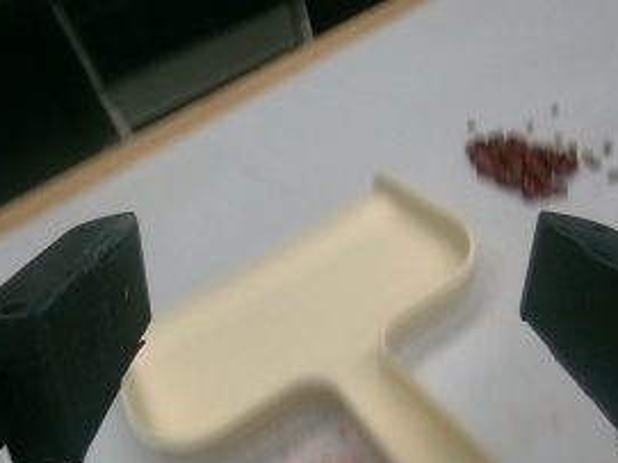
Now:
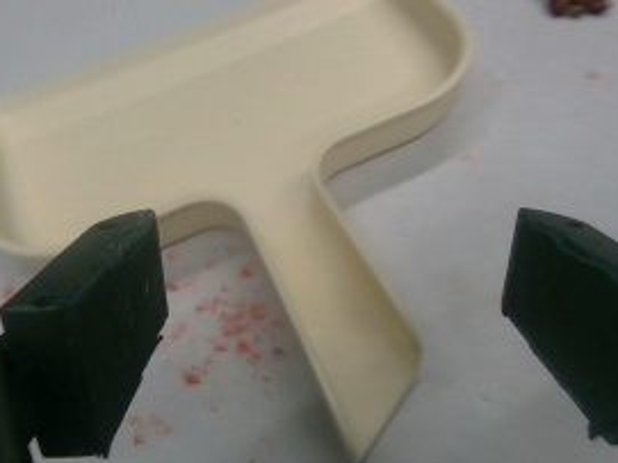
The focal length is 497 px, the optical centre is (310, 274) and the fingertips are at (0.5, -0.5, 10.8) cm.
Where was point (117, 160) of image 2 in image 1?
[227, 360]
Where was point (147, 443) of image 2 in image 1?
out of view
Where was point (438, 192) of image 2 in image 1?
[479, 345]
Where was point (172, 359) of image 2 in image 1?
out of view
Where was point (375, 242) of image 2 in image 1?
[438, 392]
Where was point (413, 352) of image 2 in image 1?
out of view
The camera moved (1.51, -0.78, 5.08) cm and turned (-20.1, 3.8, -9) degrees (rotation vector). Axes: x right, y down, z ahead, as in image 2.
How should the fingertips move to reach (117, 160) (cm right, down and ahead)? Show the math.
In image 1: (227, 360)
Lens distortion: small
Corrected for the turn = (227, 360) rotated by (20.1, -3.8, 9) degrees = (193, 167)
Parallax in x = 193 - 117 = 76 px
Pixels from centre = 193 - 310 = -117 px
Depth = (focal length × move right - pixels from centre × move ahead) / parallax = (497 × 1.51 - (-117) × 5.08) / 76 = (750.47 - (-594.36)) / 76 = 1344.83 / 76 = 17.7 cm
Right of the camera = (x - centre x) × depth / focal length = (117 - 310) × 17.7 / 497 = -6.9 cm
Down from the camera = (y - centre y) × depth / focal length = (160 - 274) × 17.7 / 497 = -4.1 cm
Offset = (right, down, depth) - fingertips = (-6.9, -4.1, 17.7) - (0.5, -0.5, 10.8) = (-7.4, -3.6, 6.9) cm
Would the fingertips close on that exact spot? no
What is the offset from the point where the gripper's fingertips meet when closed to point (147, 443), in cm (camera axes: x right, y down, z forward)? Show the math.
In image 1: out of view, so can't triangulate
Estimated depth ≈ 13.7 cm
Right of the camera = (x - centre x) × depth / focal length = (147 - 310) × 13.7 / 497 = -4.5 cm
Down from the camera = (y - centre y) × depth / focal length = (443 - 274) × 13.7 / 497 = 4.7 cm
Offset = (right, down, depth) - fingertips = (-4.5, 4.7, 13.7) - (0.5, -0.5, 10.8) = (-5.0, 5.2, 2.9) cm
Would the fingertips close on that exact spot? no
